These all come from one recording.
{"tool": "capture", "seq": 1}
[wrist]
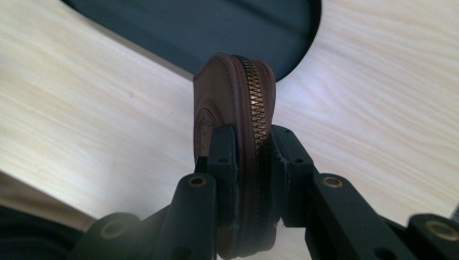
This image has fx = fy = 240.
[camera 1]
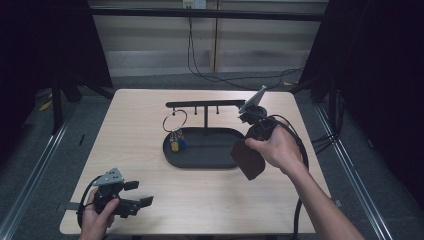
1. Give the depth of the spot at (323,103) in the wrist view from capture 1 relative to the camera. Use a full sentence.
The spot at (323,103) in the wrist view from capture 1 is at a depth of 26.3 cm.
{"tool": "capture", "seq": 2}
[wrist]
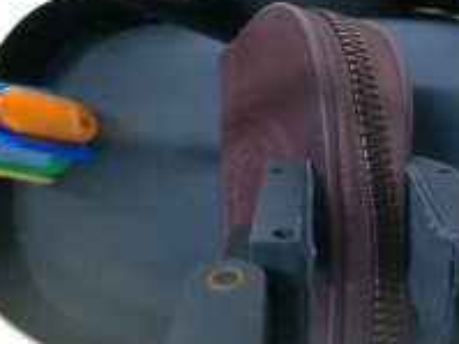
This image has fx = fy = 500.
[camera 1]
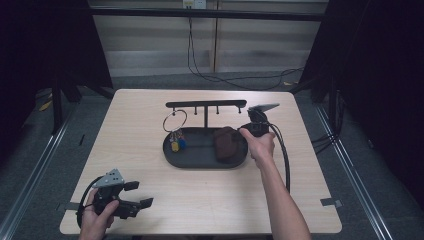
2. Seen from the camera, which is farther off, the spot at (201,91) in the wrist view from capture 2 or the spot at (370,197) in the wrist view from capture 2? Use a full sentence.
Of the spot at (201,91) in the wrist view from capture 2 and the spot at (370,197) in the wrist view from capture 2, the one farther from the camera is the spot at (201,91) in the wrist view from capture 2.
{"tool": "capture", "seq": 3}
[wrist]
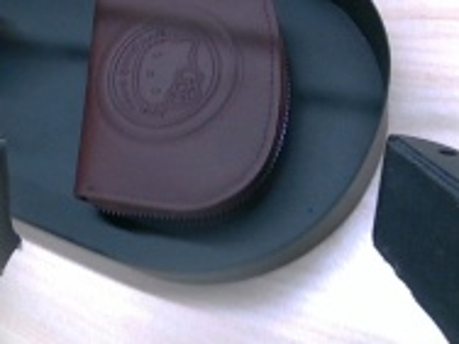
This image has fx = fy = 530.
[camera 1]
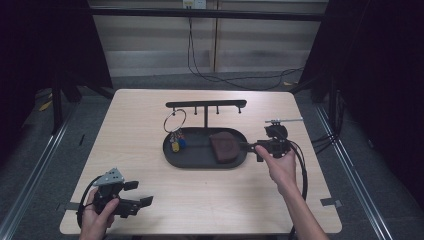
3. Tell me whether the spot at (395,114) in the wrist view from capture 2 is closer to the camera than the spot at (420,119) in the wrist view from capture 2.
Yes.
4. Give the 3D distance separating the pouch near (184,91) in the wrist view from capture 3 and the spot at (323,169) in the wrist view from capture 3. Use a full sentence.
The distance from the pouch near (184,91) in the wrist view from capture 3 to the spot at (323,169) in the wrist view from capture 3 is 6.3 cm.
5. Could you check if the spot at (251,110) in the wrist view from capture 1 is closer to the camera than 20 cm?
Yes.
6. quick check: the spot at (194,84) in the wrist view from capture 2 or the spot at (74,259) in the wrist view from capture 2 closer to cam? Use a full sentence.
Of the spot at (194,84) in the wrist view from capture 2 and the spot at (74,259) in the wrist view from capture 2, nearest the camera position is the spot at (194,84) in the wrist view from capture 2.
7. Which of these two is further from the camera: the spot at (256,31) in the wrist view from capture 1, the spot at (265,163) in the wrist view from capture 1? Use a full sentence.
Comparing how far the spot at (256,31) in the wrist view from capture 1 and the spot at (265,163) in the wrist view from capture 1 are from the camera, the farther is the spot at (256,31) in the wrist view from capture 1.
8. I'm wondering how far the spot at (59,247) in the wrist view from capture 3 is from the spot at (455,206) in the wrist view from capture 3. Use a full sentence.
In the real scene, the spot at (455,206) in the wrist view from capture 3 and the spot at (59,247) in the wrist view from capture 3 are separated by 18.7 cm, point to point.
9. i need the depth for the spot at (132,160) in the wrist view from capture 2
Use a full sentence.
Measured from the camera, the spot at (132,160) in the wrist view from capture 2 is 24.4 cm away.
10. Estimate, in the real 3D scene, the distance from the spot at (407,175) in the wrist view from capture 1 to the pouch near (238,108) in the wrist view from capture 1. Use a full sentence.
In the real scene, the spot at (407,175) in the wrist view from capture 1 and the pouch near (238,108) in the wrist view from capture 1 are separated by 27.2 cm, point to point.
